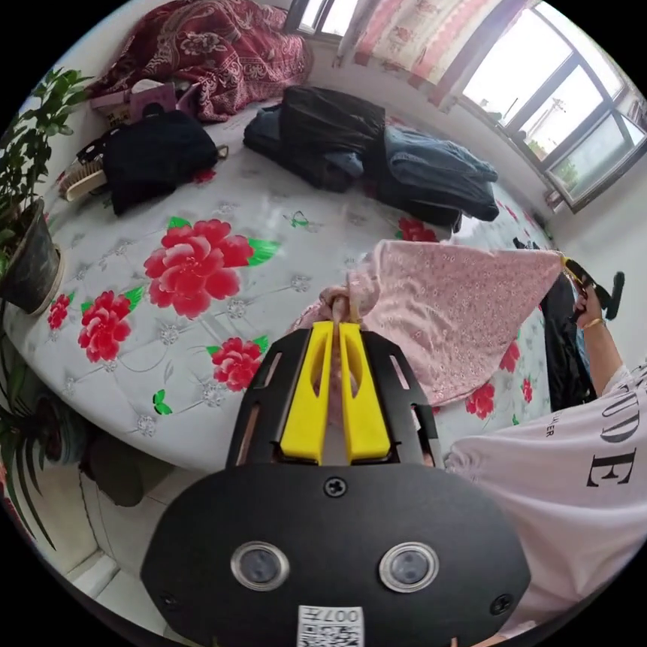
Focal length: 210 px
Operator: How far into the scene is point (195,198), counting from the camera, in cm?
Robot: I'd say 34.7 cm.
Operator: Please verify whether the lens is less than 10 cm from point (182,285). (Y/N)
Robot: N
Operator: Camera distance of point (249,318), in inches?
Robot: It's roughly 11.8 in from the lens.
